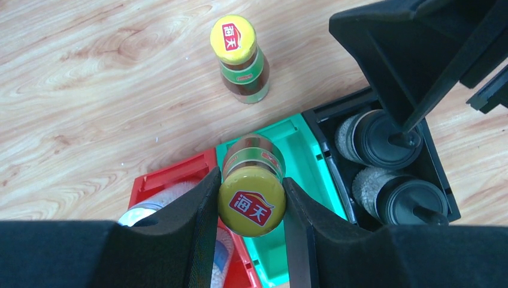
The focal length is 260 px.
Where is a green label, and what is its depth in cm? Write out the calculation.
Position in the image: (240, 77)
Edges: (225, 77), (263, 61)
Apparent size = sqrt((263 - 225)^2 + (77 - 61)^2) = 41 px
Real size: about 3.7 cm
Distance from the camera = focal length * real size / apparent size = 260 * 3.7 / 41 = 23.5 cm
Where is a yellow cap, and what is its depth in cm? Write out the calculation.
Position in the image: (251, 191)
Edges: (251, 166), (251, 236)
Apparent size = 236 - 166 = 70 px
Real size: about 3.3 cm
Distance from the camera = focal length * real size / apparent size = 260 * 3.3 / 70 = 12.3 cm
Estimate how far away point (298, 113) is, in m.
0.339
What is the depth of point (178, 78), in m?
0.373
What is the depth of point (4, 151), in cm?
38.8
